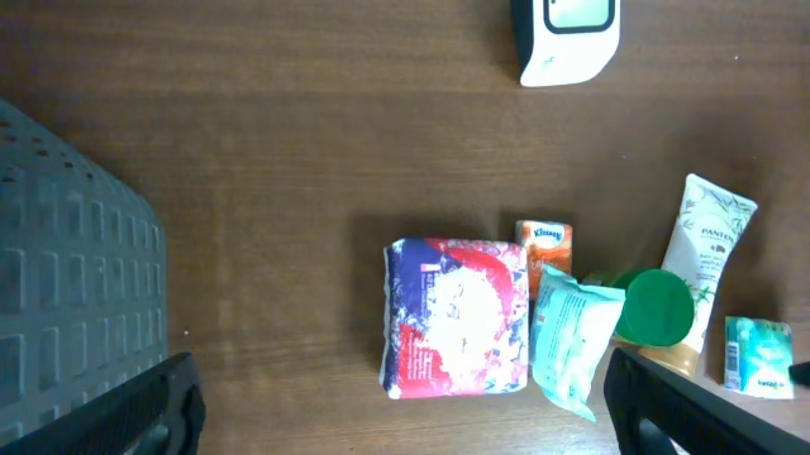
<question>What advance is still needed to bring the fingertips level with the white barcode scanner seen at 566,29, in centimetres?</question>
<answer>36.1 centimetres or so.</answer>
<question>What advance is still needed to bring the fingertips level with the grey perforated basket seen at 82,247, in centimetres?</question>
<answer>14.2 centimetres or so.</answer>
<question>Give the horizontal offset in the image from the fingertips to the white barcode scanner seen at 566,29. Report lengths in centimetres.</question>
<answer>From here, 15.1 centimetres right.</answer>
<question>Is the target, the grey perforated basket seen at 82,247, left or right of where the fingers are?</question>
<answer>Pretty sure it's left.</answer>
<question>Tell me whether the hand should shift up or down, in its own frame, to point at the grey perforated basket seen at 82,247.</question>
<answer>It's down in the gripper's frame.</answer>
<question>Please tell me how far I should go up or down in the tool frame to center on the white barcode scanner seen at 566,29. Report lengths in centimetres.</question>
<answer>The gripper should go 7.1 centimetres up.</answer>
